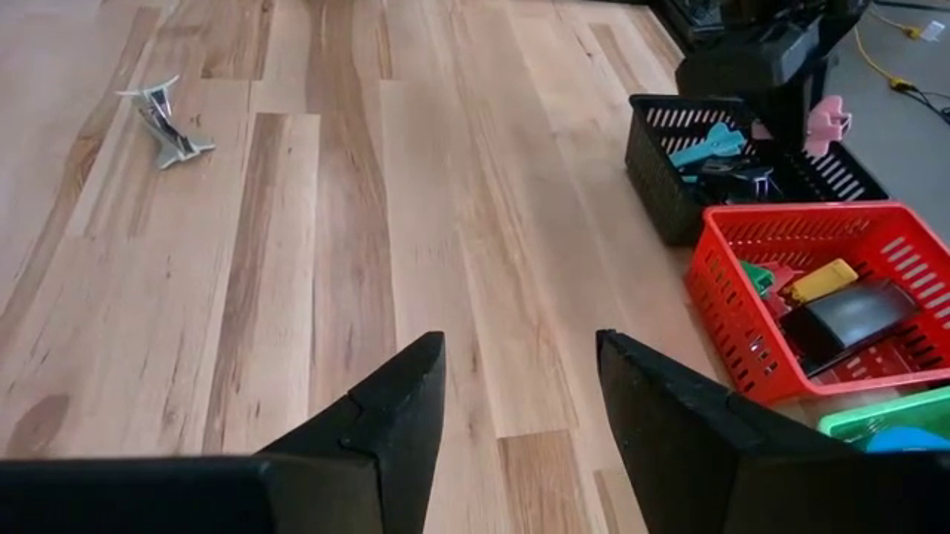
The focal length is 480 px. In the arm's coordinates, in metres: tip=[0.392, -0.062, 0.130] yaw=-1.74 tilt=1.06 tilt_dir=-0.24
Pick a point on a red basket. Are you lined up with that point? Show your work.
Red basket: pixel (872, 235)
Where the gripper would land if lowered straight down: (465, 507)
Error right in the picture ~ 0.259 m
Error up in the picture ~ 0.164 m
Picture right, in the arm's axes = (cos(yaw), sin(yaw)) = (cos(-1.74), sin(-1.74)) = (-0.168, -0.986)
Picture up, in the arm's axes = (-sin(yaw), cos(yaw)) = (0.986, -0.168)
Move = error right * picture right + error up * picture up = 0.259 * (-0.168, -0.986) + 0.164 * (0.986, -0.168) = (0.118, -0.283) m
Target = tip + move = (0.392, -0.062) + (0.118, -0.283) = (0.510, -0.345) m
Length of the move = sqrt(0.118**2 + (-0.283)**2) = 0.307 m
Lined up (within 0.02 m)? 0.307 >= 0.02, so no
